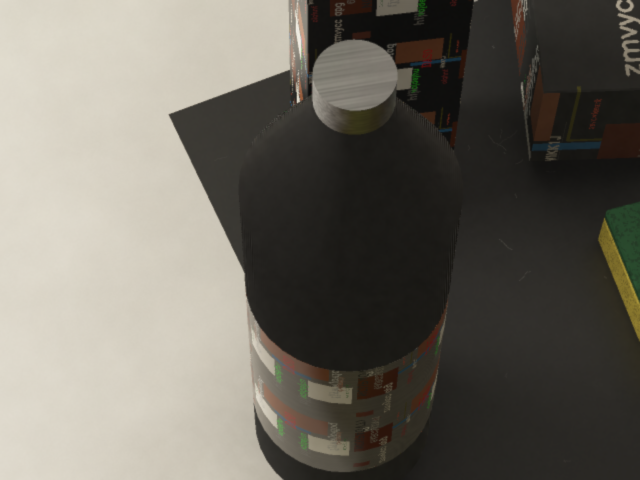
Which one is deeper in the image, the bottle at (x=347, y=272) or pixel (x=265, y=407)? pixel (x=265, y=407)
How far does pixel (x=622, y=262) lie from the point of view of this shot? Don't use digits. ninety-three centimetres
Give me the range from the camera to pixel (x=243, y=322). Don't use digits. ninety-four centimetres
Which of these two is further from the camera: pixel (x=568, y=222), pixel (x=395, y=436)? pixel (x=568, y=222)
